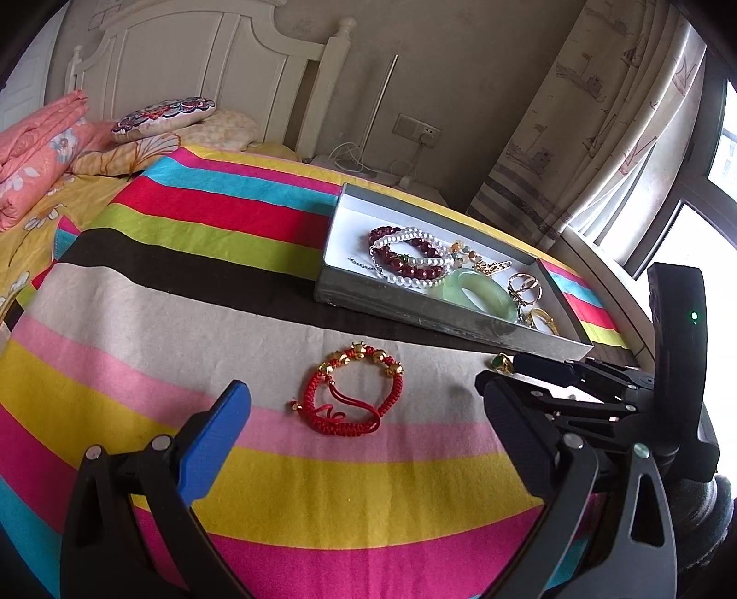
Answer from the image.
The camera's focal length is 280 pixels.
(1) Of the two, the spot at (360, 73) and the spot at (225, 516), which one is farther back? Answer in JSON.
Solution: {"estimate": "spot at (360, 73)"}
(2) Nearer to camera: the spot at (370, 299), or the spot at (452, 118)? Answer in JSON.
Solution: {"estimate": "spot at (370, 299)"}
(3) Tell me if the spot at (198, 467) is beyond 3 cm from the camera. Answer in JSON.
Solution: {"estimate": true}
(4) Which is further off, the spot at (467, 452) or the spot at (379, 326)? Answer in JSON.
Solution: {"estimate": "spot at (379, 326)"}
